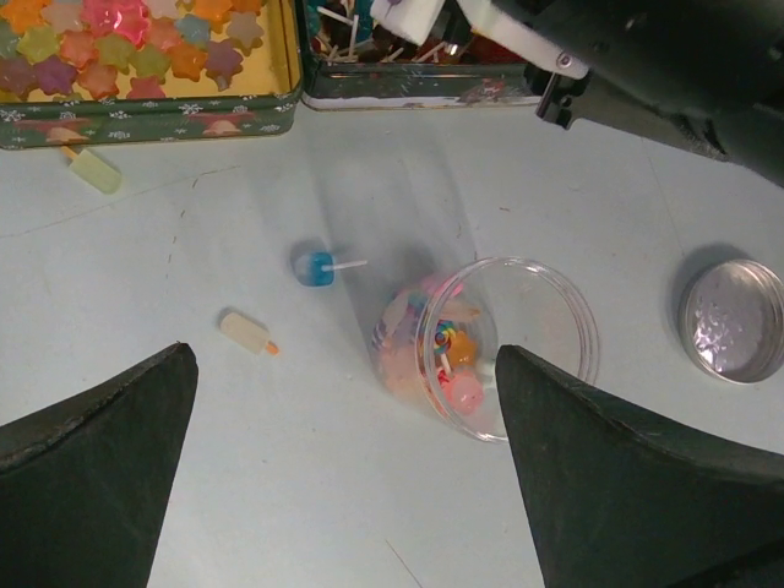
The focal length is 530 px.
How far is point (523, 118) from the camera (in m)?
0.349
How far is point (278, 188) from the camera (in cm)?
31.3
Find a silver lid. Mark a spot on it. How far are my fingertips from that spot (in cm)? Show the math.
Where the fingertips would meet: pixel (340, 358), depth: about 14.9 cm
Silver lid: pixel (736, 309), depth: about 36.9 cm
Ahead = object depth - fingertip depth = 36.9 - 14.9 = 22.0 cm
Right of the fingertips: about 27.7 cm
Down from the fingertips: about -0.8 cm
Distance = sqrt(ahead^2 + right^2 + down^2) = sqrt(22.0^2 + 27.7^2 + (-0.8)^2) = 35.4 cm
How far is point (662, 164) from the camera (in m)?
0.368
